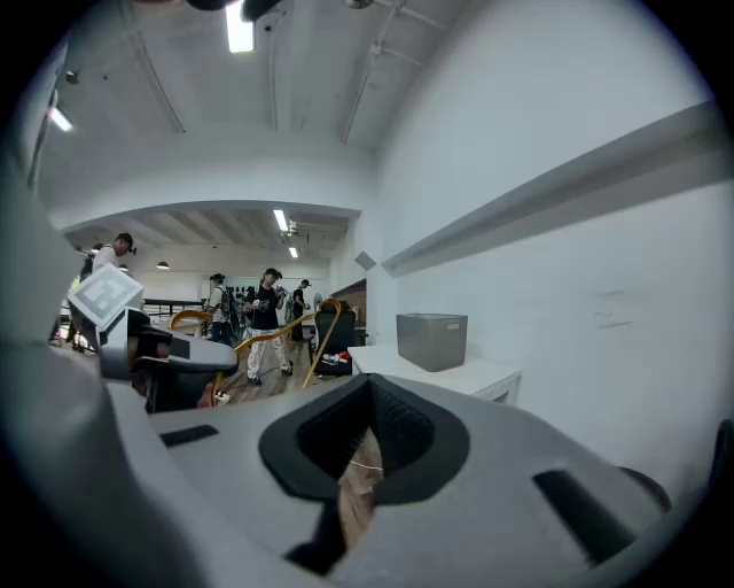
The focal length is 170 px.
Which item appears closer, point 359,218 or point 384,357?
point 384,357

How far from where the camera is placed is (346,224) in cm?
406.2

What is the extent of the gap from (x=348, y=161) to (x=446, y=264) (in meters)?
1.889

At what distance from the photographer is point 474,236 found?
875mm

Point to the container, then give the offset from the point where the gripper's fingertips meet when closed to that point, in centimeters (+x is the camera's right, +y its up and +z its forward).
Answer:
[432,341], offset (28.5, -16.8, 59.9)

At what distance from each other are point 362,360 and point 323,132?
2789 mm

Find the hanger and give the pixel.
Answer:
[326,334]

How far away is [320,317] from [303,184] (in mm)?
1649

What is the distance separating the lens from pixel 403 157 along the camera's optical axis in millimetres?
1327

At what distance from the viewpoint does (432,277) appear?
4.121 ft

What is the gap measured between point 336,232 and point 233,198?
295.1 centimetres

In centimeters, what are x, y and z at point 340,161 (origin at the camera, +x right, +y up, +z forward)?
(-36.9, 165.6, 189.7)

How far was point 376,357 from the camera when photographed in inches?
36.66

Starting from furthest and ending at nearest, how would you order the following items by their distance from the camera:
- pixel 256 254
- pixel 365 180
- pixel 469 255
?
pixel 256 254, pixel 365 180, pixel 469 255

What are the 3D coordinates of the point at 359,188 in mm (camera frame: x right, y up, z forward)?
(-114, 1255, 1949)

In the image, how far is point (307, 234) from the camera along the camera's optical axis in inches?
181.04

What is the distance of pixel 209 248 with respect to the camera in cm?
496.0

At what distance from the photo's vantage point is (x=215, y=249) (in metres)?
5.031

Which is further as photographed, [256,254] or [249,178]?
[256,254]
